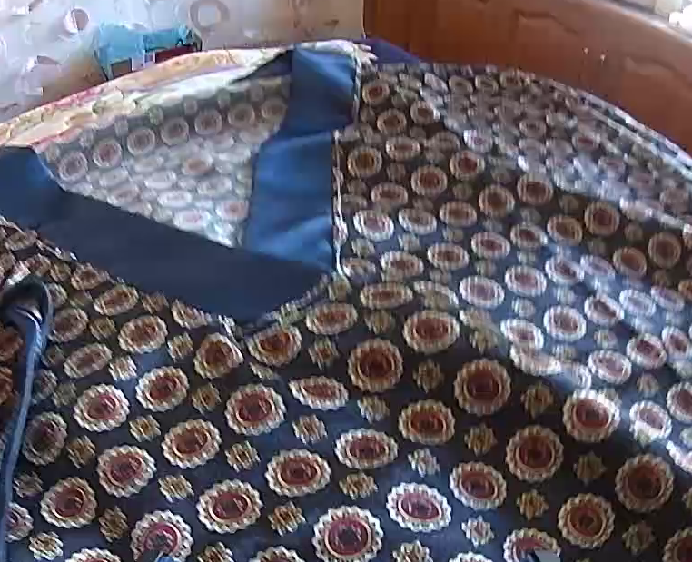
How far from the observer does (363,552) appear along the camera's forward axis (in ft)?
0.37

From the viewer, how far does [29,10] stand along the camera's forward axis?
146.2 centimetres

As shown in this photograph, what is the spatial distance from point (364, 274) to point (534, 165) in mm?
121

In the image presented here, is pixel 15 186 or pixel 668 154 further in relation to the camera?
pixel 668 154

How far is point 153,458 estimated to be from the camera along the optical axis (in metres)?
0.13

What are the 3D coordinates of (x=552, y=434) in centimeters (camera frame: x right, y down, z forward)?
(5.5, 3.8, 13.6)

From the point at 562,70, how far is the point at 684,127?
1.253 ft

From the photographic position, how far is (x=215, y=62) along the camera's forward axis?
122.4 cm

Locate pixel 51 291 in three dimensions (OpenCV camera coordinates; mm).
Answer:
(-107, -1, 185)

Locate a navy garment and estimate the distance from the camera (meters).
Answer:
(452,401), 0.148 meters

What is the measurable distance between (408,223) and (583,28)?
1.36m

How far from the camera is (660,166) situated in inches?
11.02

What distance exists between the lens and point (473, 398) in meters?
0.15

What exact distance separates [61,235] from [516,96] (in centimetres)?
27.9

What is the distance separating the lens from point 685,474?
0.12 m

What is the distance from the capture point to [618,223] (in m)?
0.22

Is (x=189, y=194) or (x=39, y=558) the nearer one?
(x=39, y=558)

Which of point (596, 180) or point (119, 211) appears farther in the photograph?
point (596, 180)
